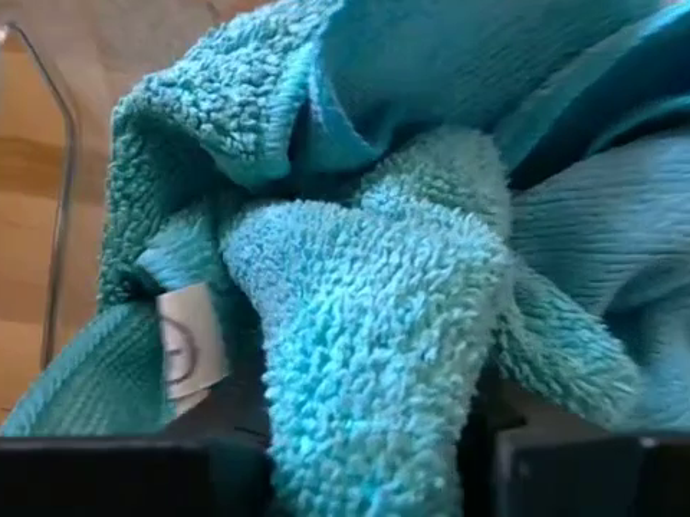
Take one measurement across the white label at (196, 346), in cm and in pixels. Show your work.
Actual size ≈ 1.2 cm
Edges: (164, 354), (224, 341)
Size in the image = √((224 − 164)² + (354 − 341)²) = 61 px
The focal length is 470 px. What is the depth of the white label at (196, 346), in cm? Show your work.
Depth = focal length × actual size / size in the image = 470 × 1.2 / 61 = 9.2 cm
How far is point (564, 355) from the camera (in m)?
0.082
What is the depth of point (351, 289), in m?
0.068
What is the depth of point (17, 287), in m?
0.159
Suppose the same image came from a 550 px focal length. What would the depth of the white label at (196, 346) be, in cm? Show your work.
Depth = focal length × actual size / size in the image = 550 × 1.2 / 61 = 10.8 cm
